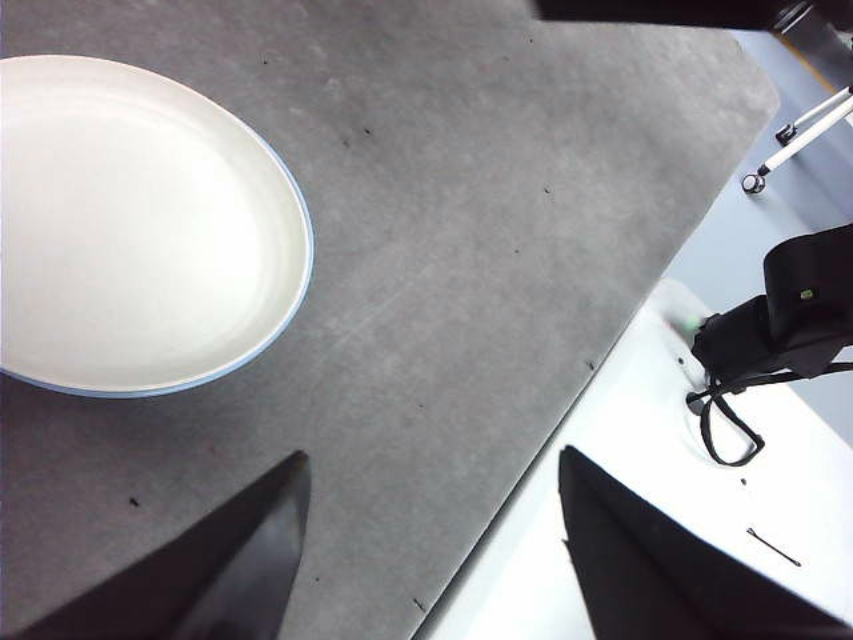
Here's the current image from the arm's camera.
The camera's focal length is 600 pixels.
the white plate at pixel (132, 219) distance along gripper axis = 22.6 centimetres.
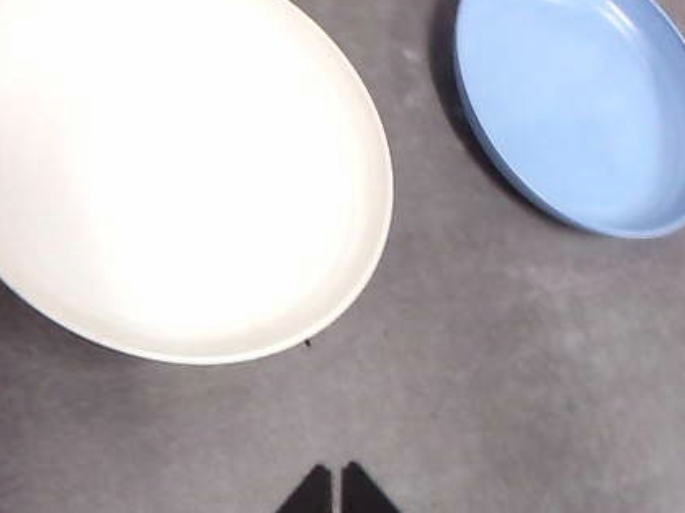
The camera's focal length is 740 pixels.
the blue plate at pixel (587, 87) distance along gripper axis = 40.0 centimetres.
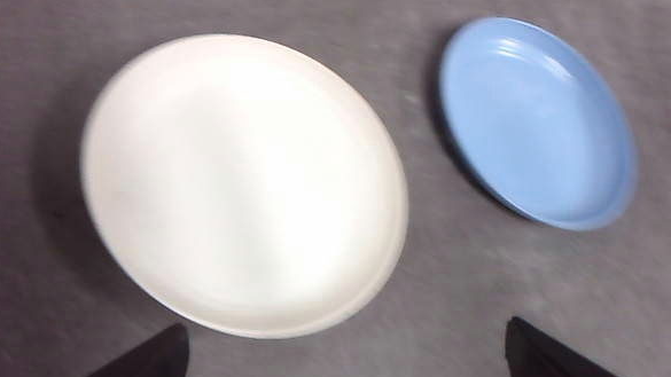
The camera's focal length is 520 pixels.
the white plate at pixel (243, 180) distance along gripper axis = 22.6 centimetres.
